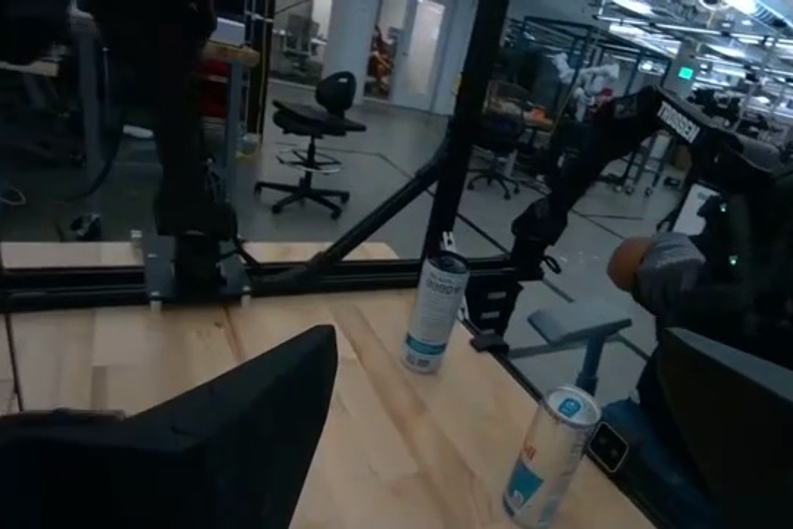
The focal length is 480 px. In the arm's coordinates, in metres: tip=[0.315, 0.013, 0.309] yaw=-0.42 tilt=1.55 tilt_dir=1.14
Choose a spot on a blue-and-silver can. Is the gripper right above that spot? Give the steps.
Blue-and-silver can: pixel (567, 418)
Spot straight below the gripper: below the picture
Offset right in the picture ≈ 0.115 m
Offset up in the picture ≈ 0.238 m
Picture right, in the arm's axes = (cos(yaw), sin(yaw)) = (cos(-0.42), sin(-0.42)) = (0.913, -0.408)
Picture up, in the arm's axes = (-sin(yaw), cos(yaw)) = (0.408, 0.913)
Move = offset right × picture right + offset up × picture up = 0.115 × (0.913, -0.408) + 0.238 × (0.408, 0.913) = (0.202, 0.170) m
Target = tip + move = (0.315, 0.013) + (0.202, 0.170) = (0.517, 0.183) m
Length of the move = √(0.202² + 0.170²) = 0.264 m
Lined up (within 0.02 m)? 0.264 ≥ 0.02, so no
